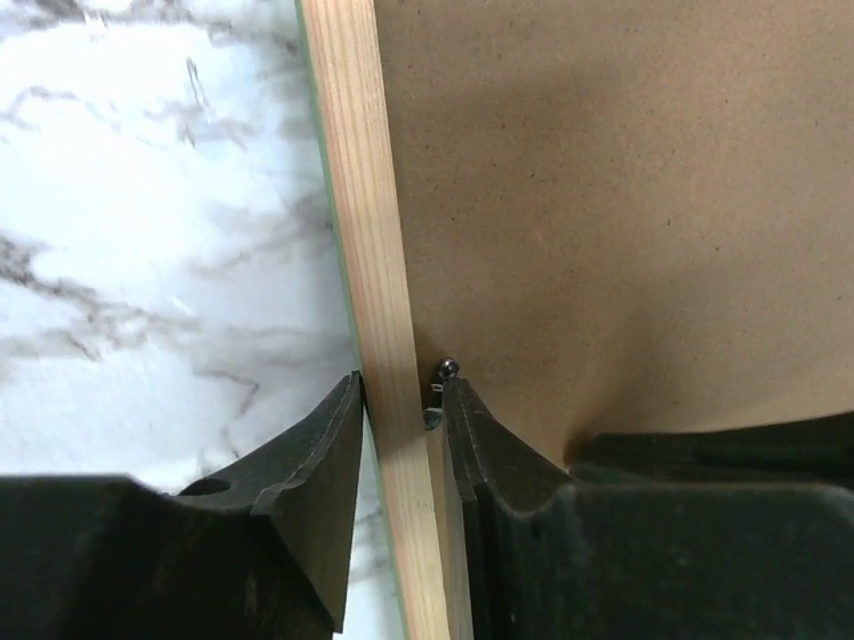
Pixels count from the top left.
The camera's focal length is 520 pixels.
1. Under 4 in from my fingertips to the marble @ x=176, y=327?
yes
